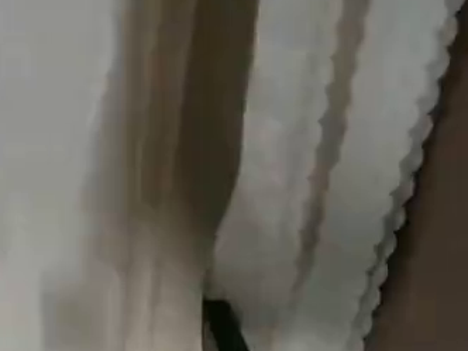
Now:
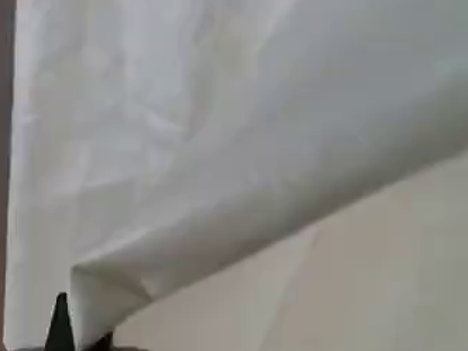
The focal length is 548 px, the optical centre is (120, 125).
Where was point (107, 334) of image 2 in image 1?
on the gripper
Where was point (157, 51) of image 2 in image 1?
out of view
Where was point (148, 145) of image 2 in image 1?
out of view
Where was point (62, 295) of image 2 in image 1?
on the gripper
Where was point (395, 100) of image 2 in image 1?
out of view
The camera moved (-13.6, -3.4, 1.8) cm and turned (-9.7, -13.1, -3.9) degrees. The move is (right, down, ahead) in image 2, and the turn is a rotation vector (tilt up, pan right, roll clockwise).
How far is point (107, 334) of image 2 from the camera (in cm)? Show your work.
In image 1: it moves with the camera, so can't triangulate
Depth ≈ 12.5 cm
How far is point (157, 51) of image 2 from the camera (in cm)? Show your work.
In image 1: out of view, so can't triangulate
Depth ≈ 26.7 cm
